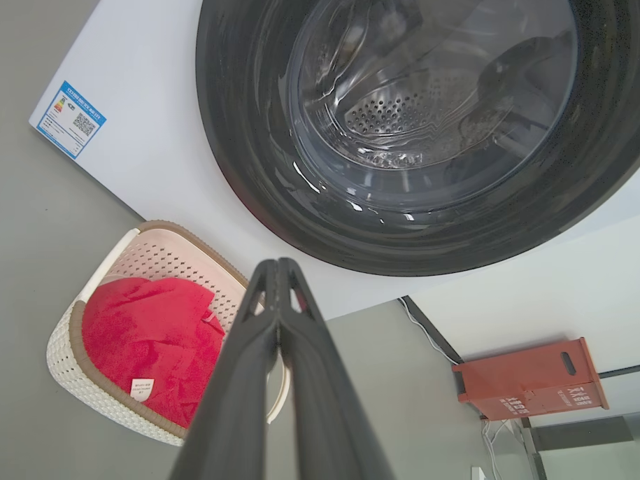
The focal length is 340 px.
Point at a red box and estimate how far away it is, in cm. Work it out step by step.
Position in the image: (536, 380)
Edges: (461, 401), (597, 372)
Apparent span = sqrt((597 - 461)^2 + (401 - 372)^2) = 139 px
Physical span: about 54.0 cm
Distance = focal length * physical span / apparent span = 340 * 54.0 / 139 = 132.1 cm
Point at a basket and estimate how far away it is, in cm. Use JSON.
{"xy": [160, 251], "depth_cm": 50.6}
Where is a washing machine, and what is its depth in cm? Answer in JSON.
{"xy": [378, 127], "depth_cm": 44.4}
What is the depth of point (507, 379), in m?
1.398
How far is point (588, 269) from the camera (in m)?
1.118
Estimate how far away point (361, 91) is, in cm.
42.0
